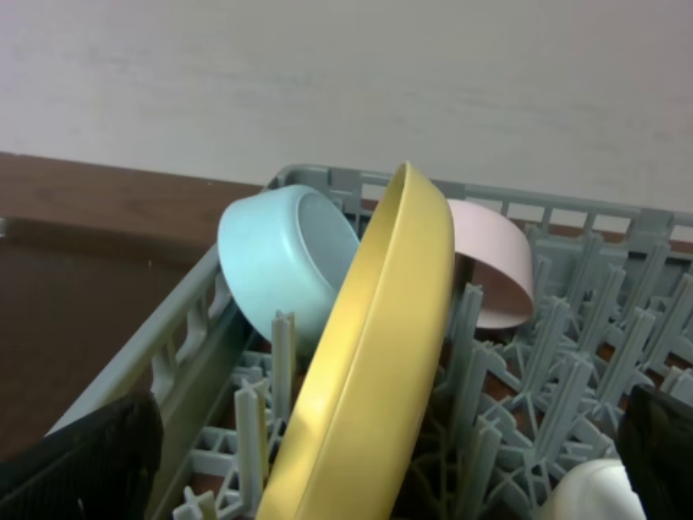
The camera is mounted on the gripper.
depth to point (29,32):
59 centimetres
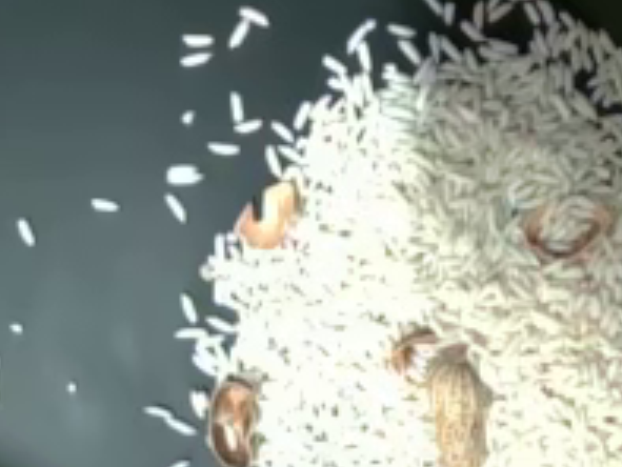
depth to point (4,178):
23 centimetres
